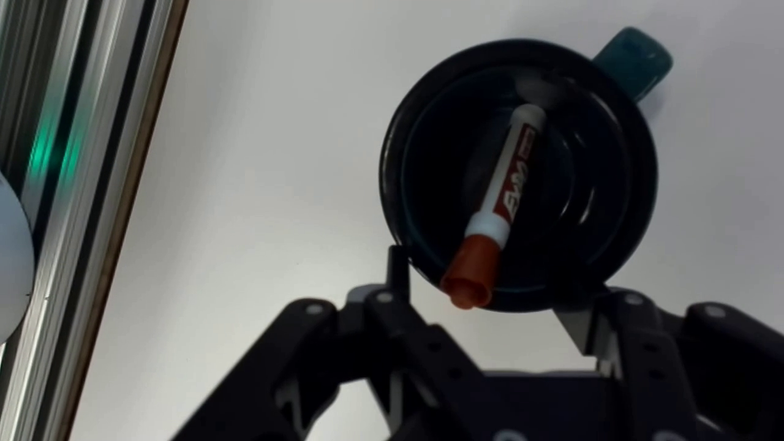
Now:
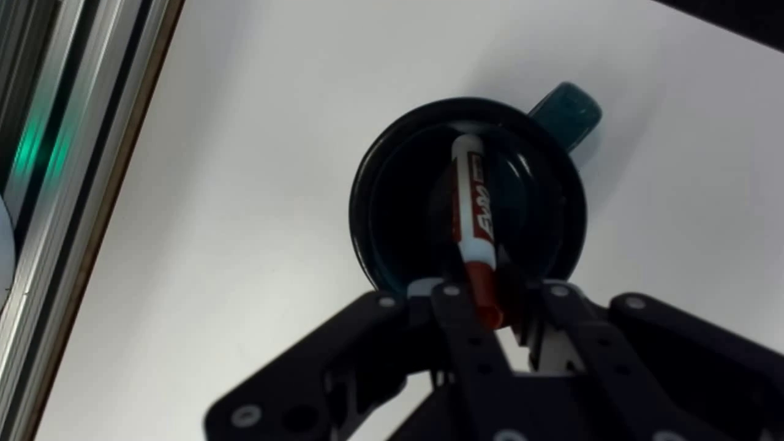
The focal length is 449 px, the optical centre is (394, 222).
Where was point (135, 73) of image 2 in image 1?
[145, 65]
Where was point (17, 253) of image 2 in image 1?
[36, 257]
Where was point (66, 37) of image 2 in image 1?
[74, 30]
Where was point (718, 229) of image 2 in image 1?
out of view
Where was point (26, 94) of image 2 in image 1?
[40, 96]
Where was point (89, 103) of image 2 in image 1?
[100, 96]
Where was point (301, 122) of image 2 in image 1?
[316, 102]
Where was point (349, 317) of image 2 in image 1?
on the gripper
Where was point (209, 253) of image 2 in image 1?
[229, 248]
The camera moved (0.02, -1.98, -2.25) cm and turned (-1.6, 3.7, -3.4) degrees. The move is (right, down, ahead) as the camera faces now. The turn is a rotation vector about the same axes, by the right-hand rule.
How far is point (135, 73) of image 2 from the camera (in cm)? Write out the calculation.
In image 1: (145, 65)
Lens distortion: small
Without the rotation = (145, 65) rotated by (1.6, -3.7, 3.4) degrees = (113, 28)
Parallax in y = 28 - 73 = -45 px
Pixels from centre = 28 - 222 = -194 px
Depth = (focal length · move down - pixels from centre · move ahead) / parallax = (449 · (-1.98) - (-194) · (-2.25)) / (-45) = (-889.02 - 436.5) / (-45) = -1325.52 / (-45) = 29.5 cm
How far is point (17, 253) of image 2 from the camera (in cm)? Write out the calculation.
In image 1: (36, 257)
Lens distortion: small
Without the rotation = (36, 257) rotated by (1.6, -3.7, 3.4) degrees = (-15, 223)
Parallax in x = -15 - 17 = -32 px
Pixels from centre = -15 - 394 = -409 px
Depth = (focal length · move right - pixels from centre · move ahead) / parallax = (449 · 0.02 - (-409) · (-2.25)) / (-32) = (8.98 - 920.25) / (-32) = -911.27 / (-32) = 28.5 cm
